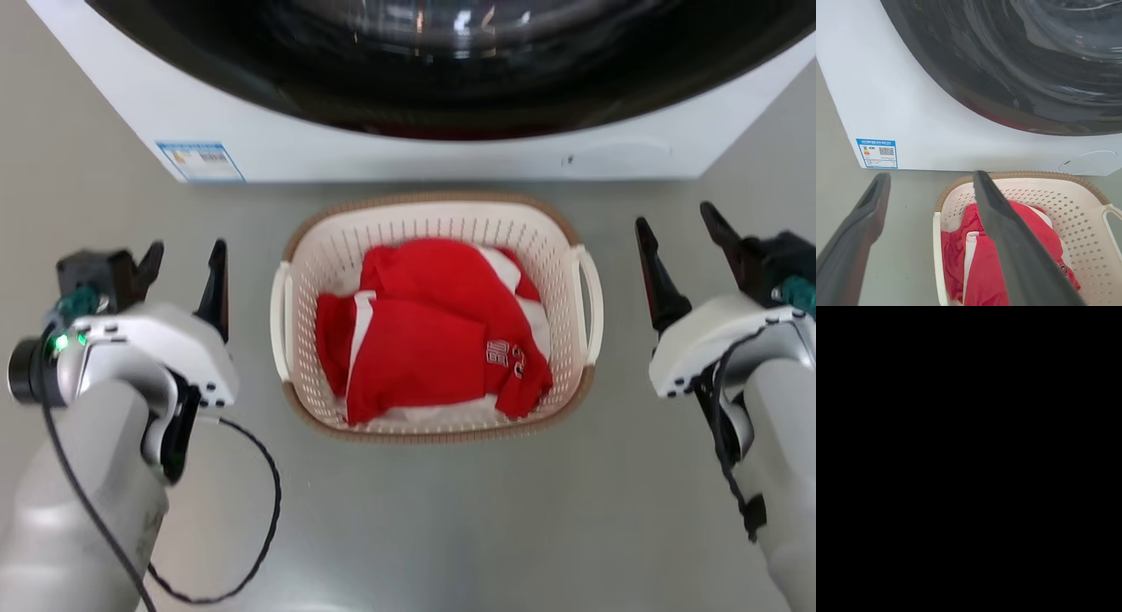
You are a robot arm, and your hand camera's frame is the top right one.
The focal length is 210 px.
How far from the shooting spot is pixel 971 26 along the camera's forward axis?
17.4 cm

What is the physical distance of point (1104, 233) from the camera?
0.382 m

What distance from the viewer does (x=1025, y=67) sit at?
0.219 meters

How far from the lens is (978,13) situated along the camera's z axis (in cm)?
16.9

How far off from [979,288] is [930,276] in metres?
0.099

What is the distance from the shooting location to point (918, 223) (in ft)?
1.372

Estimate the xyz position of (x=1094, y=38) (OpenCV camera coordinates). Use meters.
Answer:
(0.127, -0.116, 0.224)

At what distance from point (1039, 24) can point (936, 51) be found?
0.100 metres

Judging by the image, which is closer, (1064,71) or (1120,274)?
(1064,71)

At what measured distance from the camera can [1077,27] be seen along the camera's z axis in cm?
21.3

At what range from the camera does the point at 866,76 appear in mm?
223

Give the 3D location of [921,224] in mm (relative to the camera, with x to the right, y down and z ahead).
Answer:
(-97, 148, 419)

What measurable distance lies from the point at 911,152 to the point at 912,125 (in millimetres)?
85

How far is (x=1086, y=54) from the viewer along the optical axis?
0.230m

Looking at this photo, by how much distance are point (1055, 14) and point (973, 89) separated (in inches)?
3.97

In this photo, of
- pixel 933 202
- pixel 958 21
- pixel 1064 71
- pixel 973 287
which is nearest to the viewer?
pixel 958 21

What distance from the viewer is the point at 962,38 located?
0.586 feet

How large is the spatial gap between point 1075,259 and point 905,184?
36.4 centimetres

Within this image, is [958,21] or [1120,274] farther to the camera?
[1120,274]

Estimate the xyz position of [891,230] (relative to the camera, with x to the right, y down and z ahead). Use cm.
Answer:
(-15.7, 15.7, 40.1)

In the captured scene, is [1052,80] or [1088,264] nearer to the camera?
[1052,80]

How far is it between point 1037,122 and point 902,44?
0.184 m

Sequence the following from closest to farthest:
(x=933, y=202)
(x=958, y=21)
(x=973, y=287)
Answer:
(x=958, y=21) → (x=973, y=287) → (x=933, y=202)
